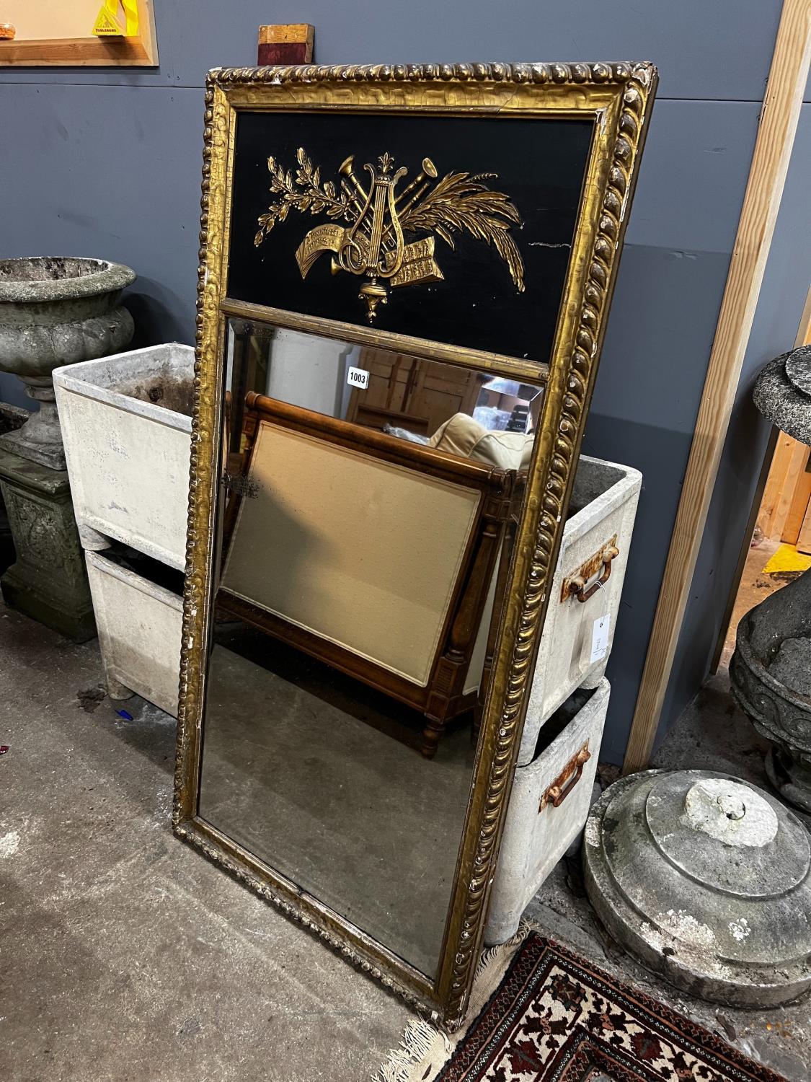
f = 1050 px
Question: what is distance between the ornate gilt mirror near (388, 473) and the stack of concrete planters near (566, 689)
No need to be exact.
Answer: 0.5 meters

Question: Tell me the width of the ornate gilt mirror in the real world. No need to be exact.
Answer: 0.5 meters

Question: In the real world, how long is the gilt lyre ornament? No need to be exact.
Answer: 0.3 meters

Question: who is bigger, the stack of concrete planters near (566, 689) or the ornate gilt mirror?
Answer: the ornate gilt mirror

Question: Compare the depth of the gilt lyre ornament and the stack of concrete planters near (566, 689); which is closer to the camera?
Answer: the gilt lyre ornament

